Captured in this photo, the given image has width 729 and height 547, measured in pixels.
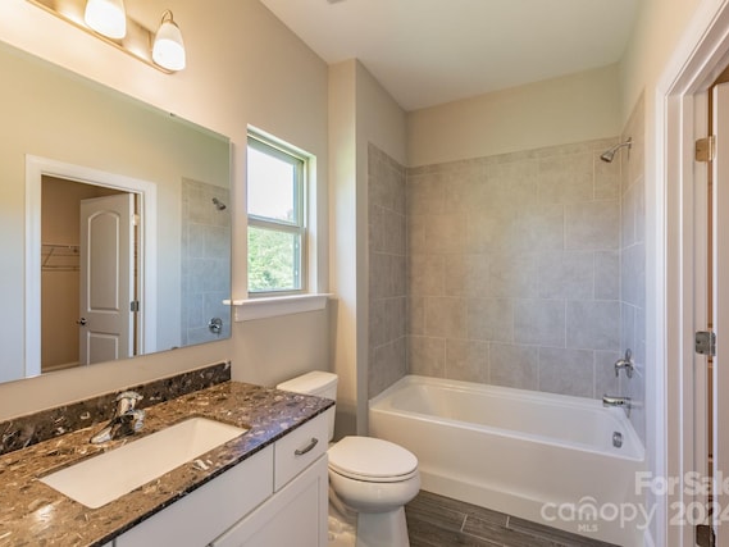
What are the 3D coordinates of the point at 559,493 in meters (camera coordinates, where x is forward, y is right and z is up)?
(1.94, 1.05, -1.19)

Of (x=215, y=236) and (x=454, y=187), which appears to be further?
(x=454, y=187)

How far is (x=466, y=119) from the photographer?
2861mm

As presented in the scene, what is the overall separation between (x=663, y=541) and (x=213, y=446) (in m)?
1.81

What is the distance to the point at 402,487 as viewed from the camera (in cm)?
160

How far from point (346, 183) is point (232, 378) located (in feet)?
4.46

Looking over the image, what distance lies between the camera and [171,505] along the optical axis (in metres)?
0.77

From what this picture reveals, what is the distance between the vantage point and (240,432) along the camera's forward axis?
3.71 feet

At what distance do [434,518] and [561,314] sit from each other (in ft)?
5.22

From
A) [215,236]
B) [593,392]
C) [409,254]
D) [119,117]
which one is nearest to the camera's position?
[119,117]

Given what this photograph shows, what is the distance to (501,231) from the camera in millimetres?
2761

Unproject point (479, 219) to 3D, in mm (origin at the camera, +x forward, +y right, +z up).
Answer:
(2828, 905, 424)

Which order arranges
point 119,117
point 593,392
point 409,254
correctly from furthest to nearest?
1. point 409,254
2. point 593,392
3. point 119,117

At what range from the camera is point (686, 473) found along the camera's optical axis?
1.40 meters

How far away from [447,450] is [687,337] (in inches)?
54.3

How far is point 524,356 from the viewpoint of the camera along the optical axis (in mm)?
2697

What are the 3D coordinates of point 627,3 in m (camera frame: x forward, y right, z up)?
(1.85, 1.34, 1.38)

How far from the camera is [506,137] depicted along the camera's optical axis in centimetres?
273

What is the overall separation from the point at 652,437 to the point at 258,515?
170 centimetres

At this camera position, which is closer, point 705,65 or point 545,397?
point 705,65

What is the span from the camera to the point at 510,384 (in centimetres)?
274

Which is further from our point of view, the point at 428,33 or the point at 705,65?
the point at 428,33

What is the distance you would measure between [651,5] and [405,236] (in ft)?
6.27
